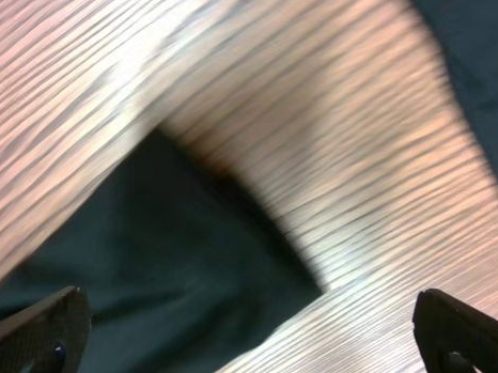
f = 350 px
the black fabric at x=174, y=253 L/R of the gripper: Left
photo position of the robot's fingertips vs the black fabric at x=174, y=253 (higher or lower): Lower
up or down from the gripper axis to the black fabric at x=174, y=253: Down
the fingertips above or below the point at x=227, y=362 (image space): Above
